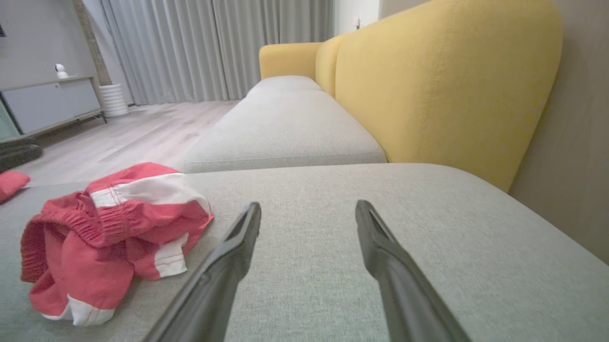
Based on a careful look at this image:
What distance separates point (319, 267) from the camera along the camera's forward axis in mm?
221

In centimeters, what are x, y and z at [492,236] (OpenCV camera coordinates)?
(20.9, 5.2, 25.6)

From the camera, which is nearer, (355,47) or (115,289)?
(115,289)

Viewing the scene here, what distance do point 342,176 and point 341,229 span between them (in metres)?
0.143

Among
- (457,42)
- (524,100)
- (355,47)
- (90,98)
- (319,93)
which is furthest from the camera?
(90,98)

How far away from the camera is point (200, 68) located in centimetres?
334.1

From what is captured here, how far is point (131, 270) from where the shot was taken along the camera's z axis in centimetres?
20.0

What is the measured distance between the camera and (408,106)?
1.818 feet

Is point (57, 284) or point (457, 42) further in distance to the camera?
point (457, 42)

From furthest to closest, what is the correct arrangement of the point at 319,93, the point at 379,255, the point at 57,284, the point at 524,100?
the point at 319,93 > the point at 524,100 > the point at 57,284 > the point at 379,255

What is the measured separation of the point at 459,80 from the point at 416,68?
0.306 ft

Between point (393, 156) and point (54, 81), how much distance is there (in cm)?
285.5

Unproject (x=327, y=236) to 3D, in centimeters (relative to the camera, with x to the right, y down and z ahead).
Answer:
(2.4, 5.1, 25.6)

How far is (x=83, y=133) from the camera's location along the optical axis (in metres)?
2.244

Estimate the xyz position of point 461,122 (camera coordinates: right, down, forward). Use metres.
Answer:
(0.343, -0.149, 0.506)

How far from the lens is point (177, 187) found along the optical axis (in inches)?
8.27

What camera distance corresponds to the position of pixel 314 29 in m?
3.197

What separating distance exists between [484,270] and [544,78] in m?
0.522

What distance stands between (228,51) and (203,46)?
0.338m

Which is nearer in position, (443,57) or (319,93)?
(443,57)

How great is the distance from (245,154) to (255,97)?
31.69 inches

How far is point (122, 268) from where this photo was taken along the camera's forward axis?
0.194 m

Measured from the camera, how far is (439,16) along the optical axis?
457 millimetres
